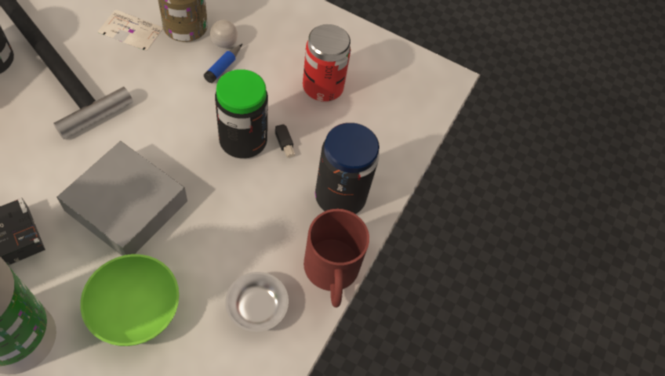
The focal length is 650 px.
Between the jar seen at x=347, y=168 and the card seen at x=130, y=30, the object deeper in the scene is the card.
Between the surface at x=598, y=225 and the surface at x=270, y=200, the object deeper in the scene is the surface at x=598, y=225.
Between the surface at x=577, y=158 and the ball seen at x=223, y=34, the object deeper in the scene is the surface at x=577, y=158.
The distance from the camera to the hammer seen at x=66, y=77 comes out to 36.9 in.
Looking through the camera, the surface at x=179, y=168 is about 35.9 in away.
In camera coordinates, the surface at x=44, y=300 has a depth of 31.6 in.
Along the camera's viewing axis, the surface at x=118, y=149 is 34.2 in out.
